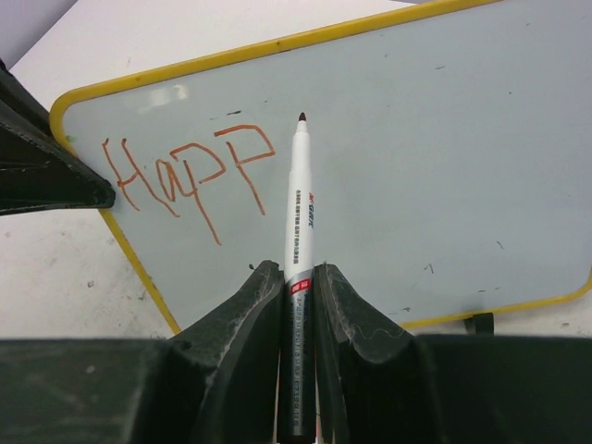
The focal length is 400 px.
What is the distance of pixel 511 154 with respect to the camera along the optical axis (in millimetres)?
215

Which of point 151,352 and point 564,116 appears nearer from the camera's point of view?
point 151,352

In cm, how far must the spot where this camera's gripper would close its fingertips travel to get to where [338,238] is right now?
10.0

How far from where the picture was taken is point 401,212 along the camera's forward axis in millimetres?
236

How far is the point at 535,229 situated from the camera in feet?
0.802

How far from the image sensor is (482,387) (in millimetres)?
30

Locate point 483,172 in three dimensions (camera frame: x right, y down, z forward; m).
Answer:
(0.105, -0.028, 0.221)

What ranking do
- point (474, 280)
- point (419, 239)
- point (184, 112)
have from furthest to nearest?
point (474, 280) > point (419, 239) > point (184, 112)

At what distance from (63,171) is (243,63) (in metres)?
0.108

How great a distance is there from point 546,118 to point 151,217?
22.2cm

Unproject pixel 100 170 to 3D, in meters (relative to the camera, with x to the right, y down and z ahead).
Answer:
(-0.106, -0.028, 0.218)

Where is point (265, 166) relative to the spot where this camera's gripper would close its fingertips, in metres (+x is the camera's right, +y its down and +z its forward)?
(-0.017, -0.048, 0.068)

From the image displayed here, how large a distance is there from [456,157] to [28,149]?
219 mm

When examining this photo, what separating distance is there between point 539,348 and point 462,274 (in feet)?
0.829

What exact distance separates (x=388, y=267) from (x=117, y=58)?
494 millimetres

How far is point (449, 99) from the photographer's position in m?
0.198

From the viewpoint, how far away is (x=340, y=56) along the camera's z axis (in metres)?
0.186

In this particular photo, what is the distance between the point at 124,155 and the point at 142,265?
74 millimetres

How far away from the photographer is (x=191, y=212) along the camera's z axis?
23.3 centimetres

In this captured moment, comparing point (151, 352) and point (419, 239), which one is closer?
point (151, 352)

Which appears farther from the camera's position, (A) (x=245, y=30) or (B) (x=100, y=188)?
(A) (x=245, y=30)

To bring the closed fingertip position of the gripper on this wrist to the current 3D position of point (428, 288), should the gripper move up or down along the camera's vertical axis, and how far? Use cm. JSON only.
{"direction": "down", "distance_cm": 2.7}

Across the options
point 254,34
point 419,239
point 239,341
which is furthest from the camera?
point 254,34

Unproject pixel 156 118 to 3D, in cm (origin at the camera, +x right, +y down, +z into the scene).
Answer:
(-6.9, -5.2, 20.2)

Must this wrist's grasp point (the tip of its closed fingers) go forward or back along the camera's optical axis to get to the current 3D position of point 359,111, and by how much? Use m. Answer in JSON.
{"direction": "forward", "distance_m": 0.051}

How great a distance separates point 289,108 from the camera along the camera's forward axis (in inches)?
7.85

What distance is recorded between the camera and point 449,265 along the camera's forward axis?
26.0 cm
